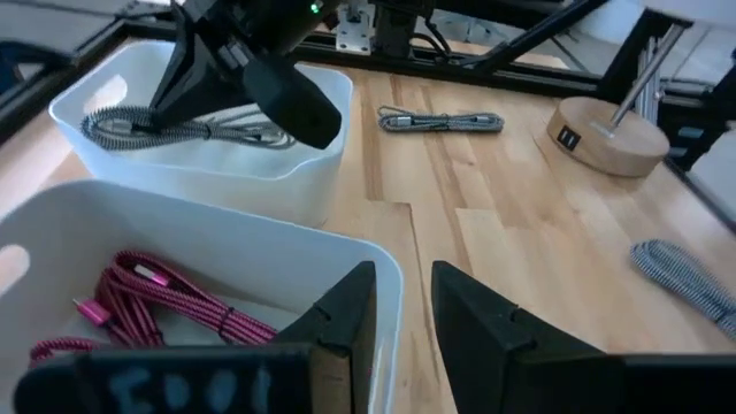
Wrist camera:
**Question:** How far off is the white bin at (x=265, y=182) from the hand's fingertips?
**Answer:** 7.4 inches

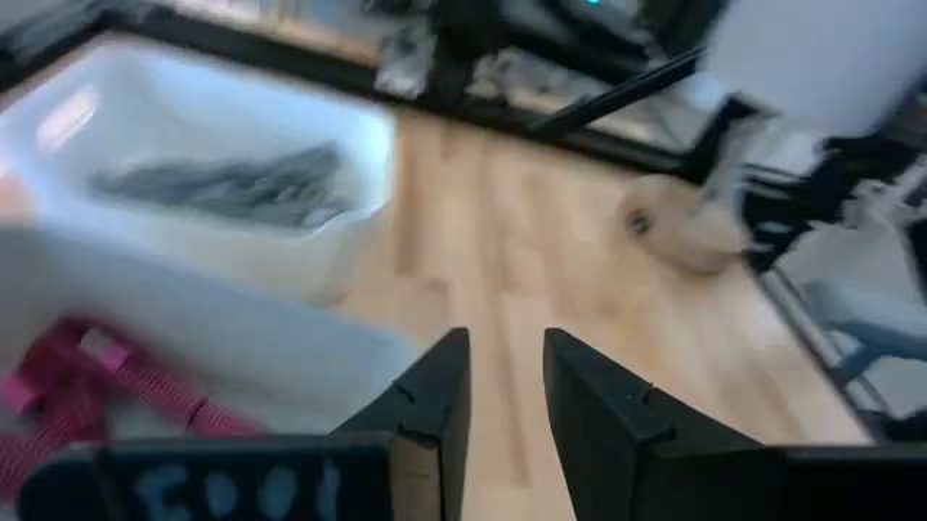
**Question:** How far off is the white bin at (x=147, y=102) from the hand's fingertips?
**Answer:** 14.5 inches

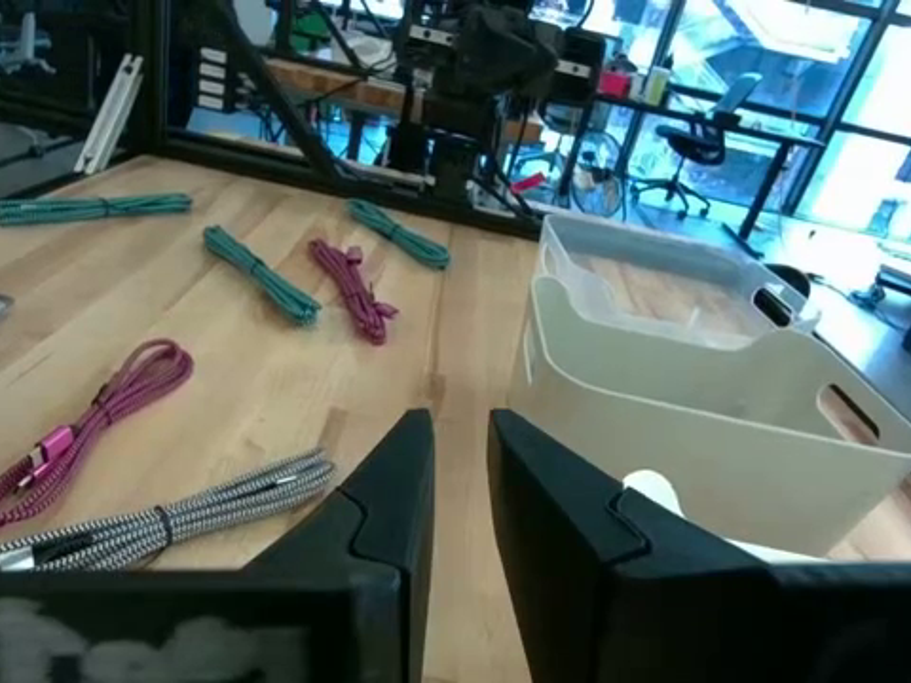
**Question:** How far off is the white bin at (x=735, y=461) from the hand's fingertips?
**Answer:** 9.4 inches

